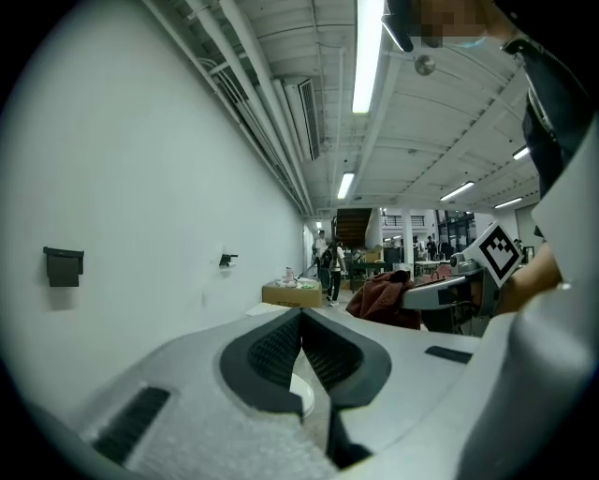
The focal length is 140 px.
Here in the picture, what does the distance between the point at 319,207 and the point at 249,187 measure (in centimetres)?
314.7

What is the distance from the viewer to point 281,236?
2.806m

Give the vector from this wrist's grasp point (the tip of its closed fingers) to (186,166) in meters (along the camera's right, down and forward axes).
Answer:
(-0.797, -0.561, 0.643)

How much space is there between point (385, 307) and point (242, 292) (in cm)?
160.6

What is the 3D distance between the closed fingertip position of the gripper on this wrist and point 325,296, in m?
3.344

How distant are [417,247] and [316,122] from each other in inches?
195.59

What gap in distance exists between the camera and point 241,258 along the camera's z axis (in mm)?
1474

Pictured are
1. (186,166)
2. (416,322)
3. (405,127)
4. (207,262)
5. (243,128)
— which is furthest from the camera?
(405,127)

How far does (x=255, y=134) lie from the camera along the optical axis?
59.44 inches

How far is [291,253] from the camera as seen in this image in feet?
11.561

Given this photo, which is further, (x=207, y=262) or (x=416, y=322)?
(x=207, y=262)

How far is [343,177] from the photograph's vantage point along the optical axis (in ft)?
8.169

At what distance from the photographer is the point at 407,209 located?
158.35 inches

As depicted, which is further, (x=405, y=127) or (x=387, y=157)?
(x=387, y=157)

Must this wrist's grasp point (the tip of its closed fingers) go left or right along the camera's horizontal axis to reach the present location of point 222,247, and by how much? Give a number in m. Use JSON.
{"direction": "left", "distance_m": 0.716}

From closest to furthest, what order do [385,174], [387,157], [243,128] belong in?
[243,128]
[387,157]
[385,174]

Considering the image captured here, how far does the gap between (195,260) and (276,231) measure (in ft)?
5.705

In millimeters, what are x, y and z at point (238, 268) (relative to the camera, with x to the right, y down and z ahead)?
(-667, 309, 1417)

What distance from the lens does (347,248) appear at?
4745 mm

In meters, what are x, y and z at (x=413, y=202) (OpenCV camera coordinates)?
(3.741, -1.224, 3.887)

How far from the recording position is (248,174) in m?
1.583

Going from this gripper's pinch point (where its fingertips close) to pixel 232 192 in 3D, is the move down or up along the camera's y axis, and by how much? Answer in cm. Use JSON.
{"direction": "up", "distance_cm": 53.2}

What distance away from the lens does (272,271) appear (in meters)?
2.359

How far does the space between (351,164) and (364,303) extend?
308.5cm

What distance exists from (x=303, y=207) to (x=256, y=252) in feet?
9.182

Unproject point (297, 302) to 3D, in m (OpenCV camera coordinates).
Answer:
(-0.048, 0.844, 1.805)

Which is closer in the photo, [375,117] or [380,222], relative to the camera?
[375,117]
